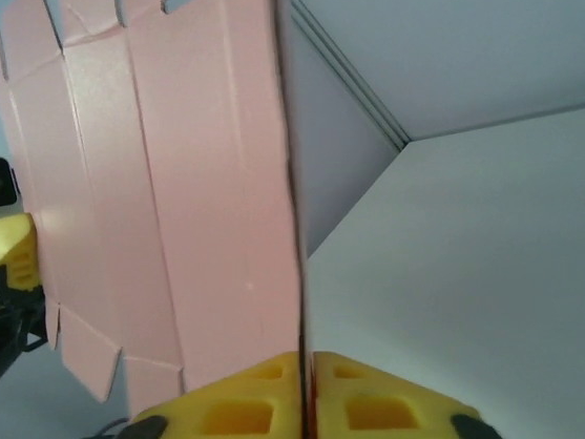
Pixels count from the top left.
viewer distance to pixel column 562, row 43	0.54 m
depth reading for pixel column 133, row 346	0.20 m
distance from camera to pixel column 301, row 9	0.87 m
viewer distance to pixel column 336, row 182	0.93 m
pixel column 439, row 266 z distance from camera	0.52 m
camera range to pixel column 566, row 84	0.58 m
measured depth of pixel column 573, row 371	0.31 m
